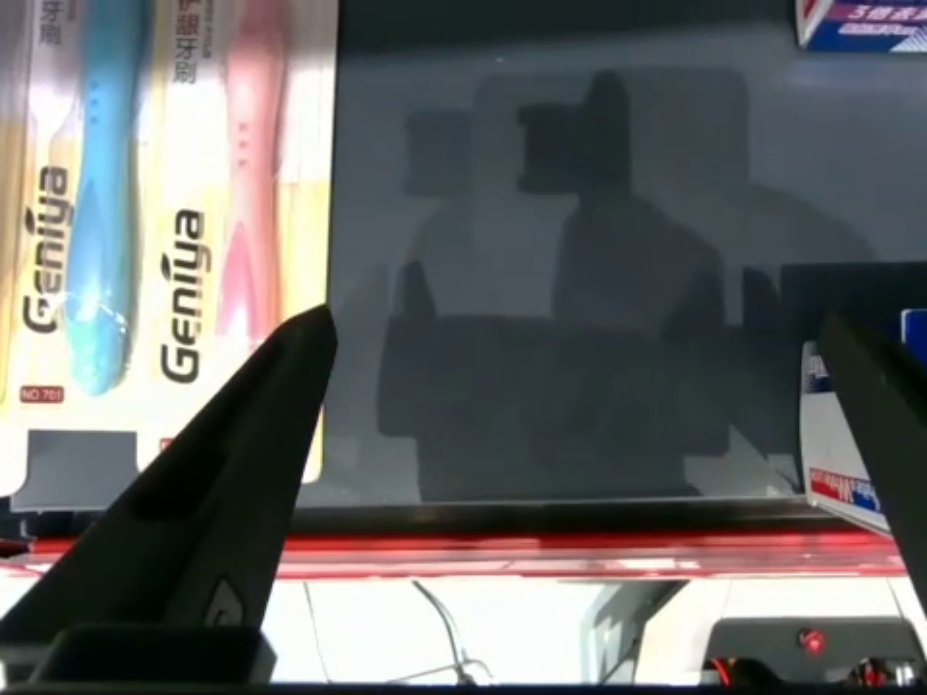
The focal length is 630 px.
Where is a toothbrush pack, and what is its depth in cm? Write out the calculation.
Position in the image: (111, 230)
Opposite edges: (23, 210), (145, 216)
Apparent size = sqrt((145 - 23)^2 + (216 - 210)^2) = 122 px
Physical size ≈ 3.8 cm
Distance = focal length * physical size / apparent size = 630 * 3.8 / 122 = 19.6 cm
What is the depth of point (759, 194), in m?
0.177
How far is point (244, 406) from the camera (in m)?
0.095
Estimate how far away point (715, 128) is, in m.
0.180
